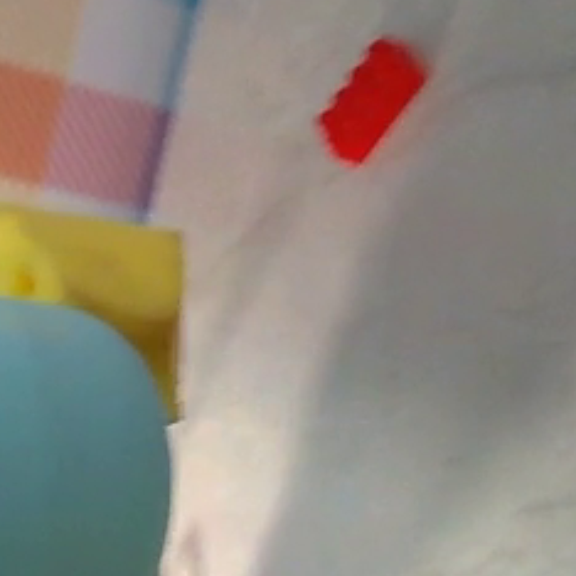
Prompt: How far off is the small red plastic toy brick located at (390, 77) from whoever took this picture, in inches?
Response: 19.6 inches

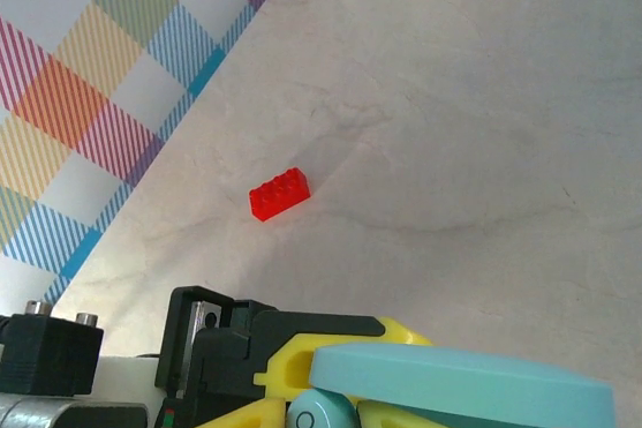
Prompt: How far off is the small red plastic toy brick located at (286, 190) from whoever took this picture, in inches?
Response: 18.8 inches

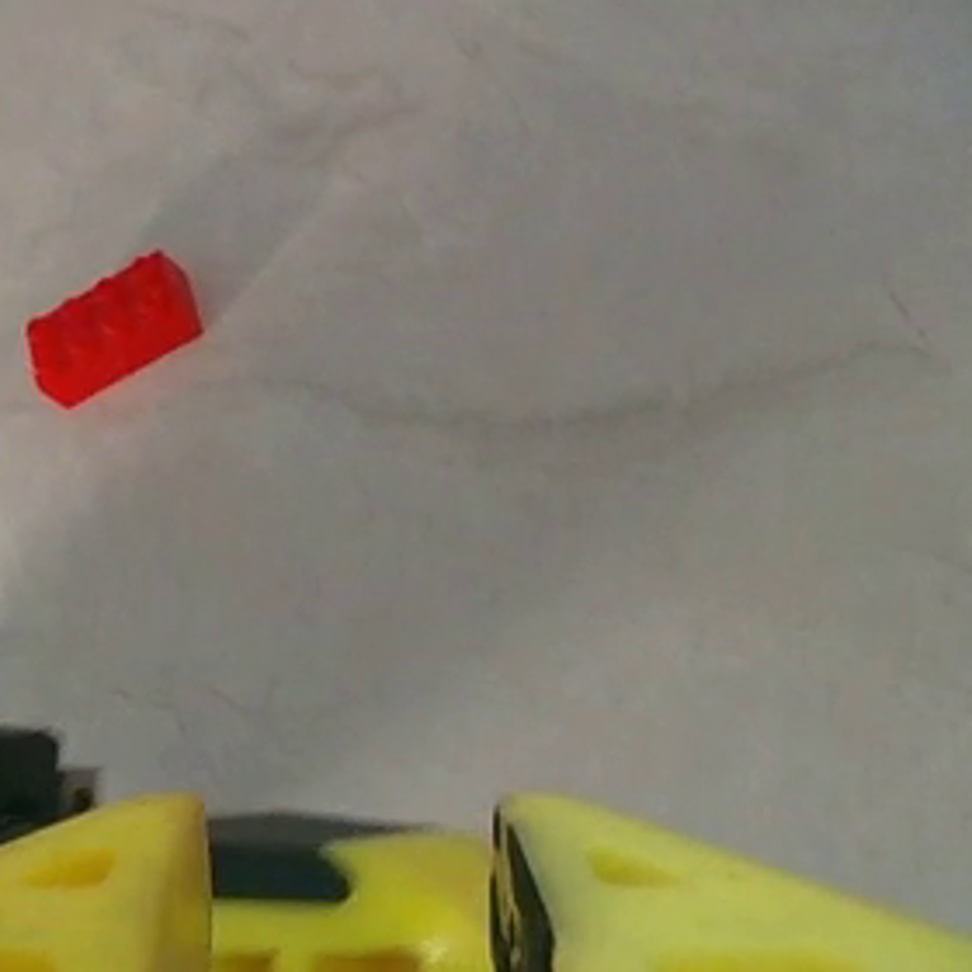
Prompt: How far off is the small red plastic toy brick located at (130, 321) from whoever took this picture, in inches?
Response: 19.7 inches

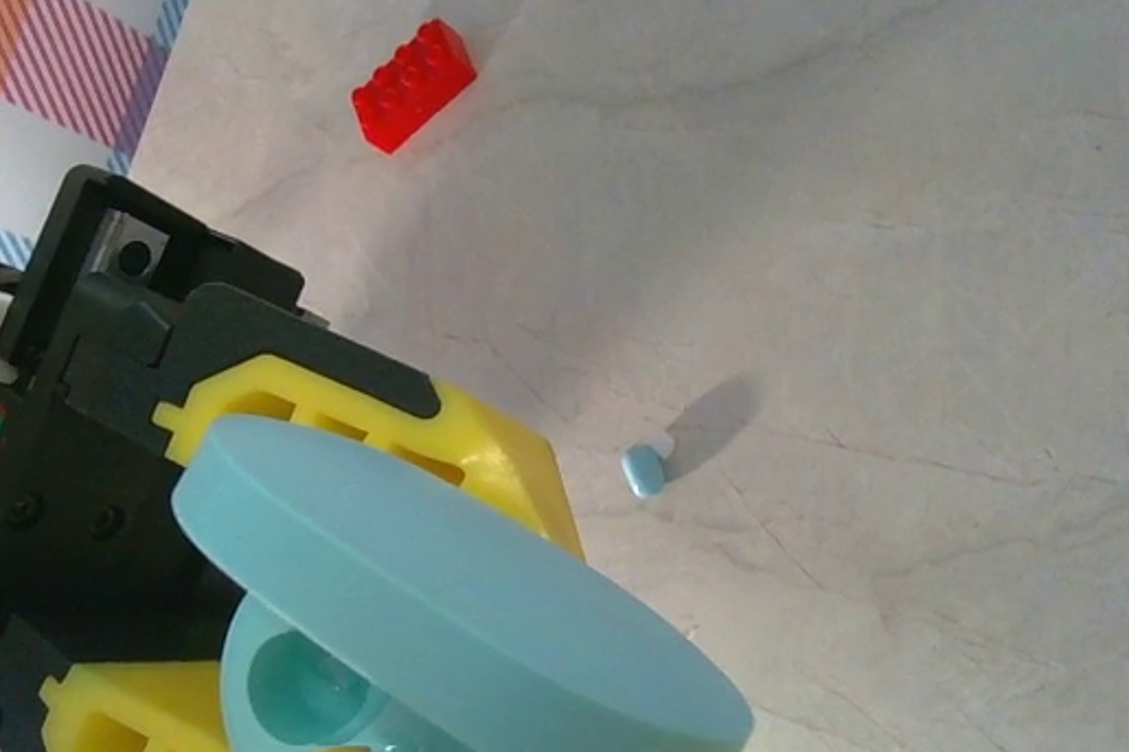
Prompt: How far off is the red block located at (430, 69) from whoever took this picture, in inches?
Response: 16.8 inches

